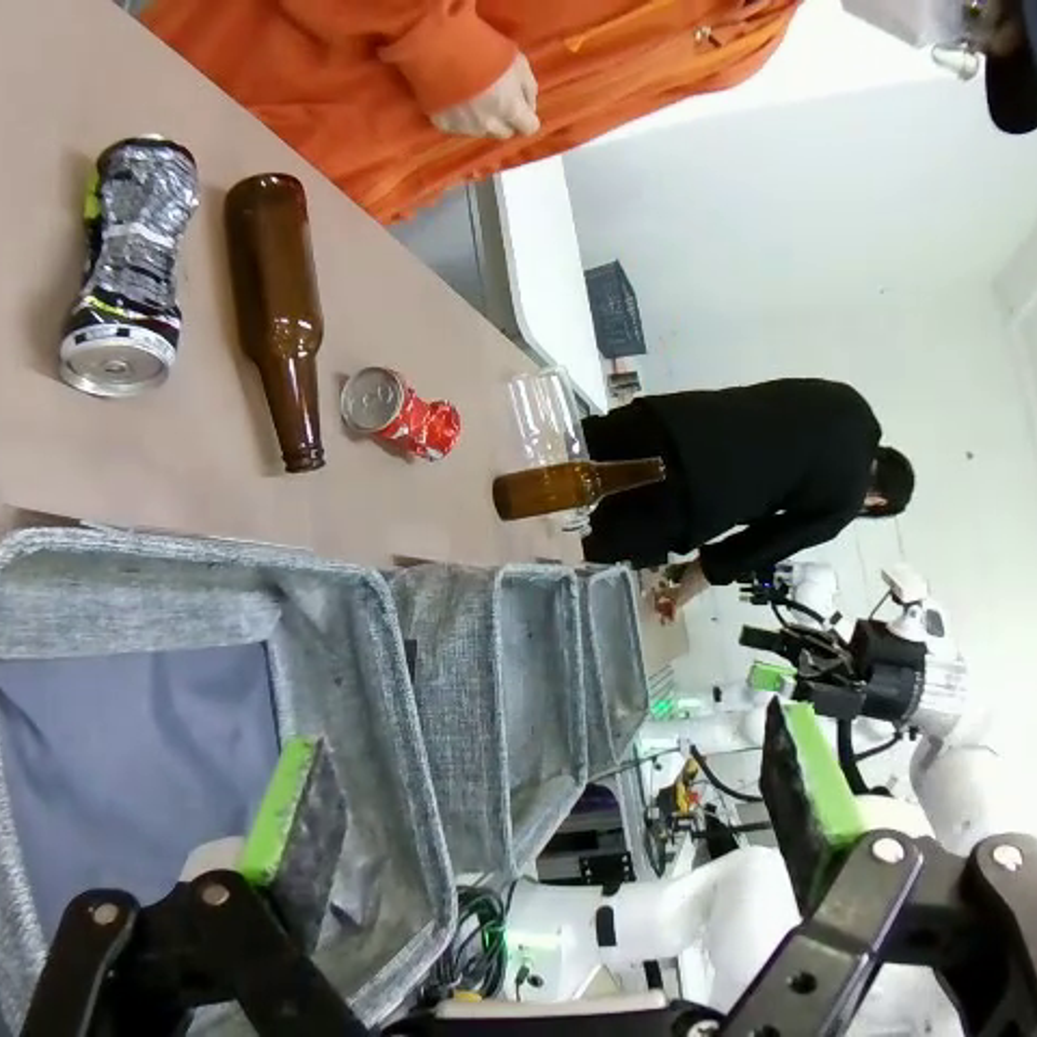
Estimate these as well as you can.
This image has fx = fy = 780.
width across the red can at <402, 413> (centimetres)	5.5
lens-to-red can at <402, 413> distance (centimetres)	58.9
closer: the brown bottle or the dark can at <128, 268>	dark can
